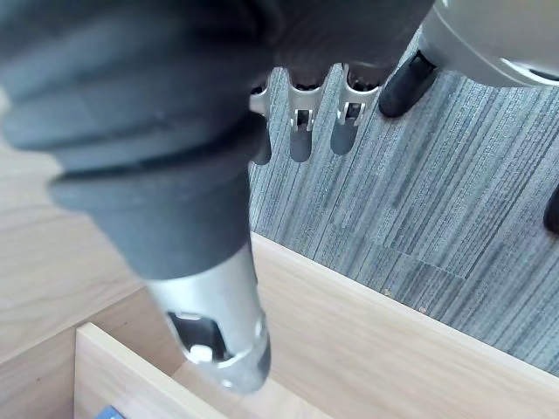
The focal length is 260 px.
depth from camera for pixel [488, 356]
(Unit: centimeters) Answer: Pixel [488, 356] sits about 52.0cm away.
Depth of pixel [497, 114] from the viewer (centimeters)? Answer: 46.8cm.
What's the camera-distance offset of pixel [483, 323] beyond pixel [24, 24] (centimeters)? Answer: Estimated 51.3cm.
What is the direct line distance between pixel [497, 114] and pixel [90, 291] (centimeters)? Answer: Looks like 70.3cm.
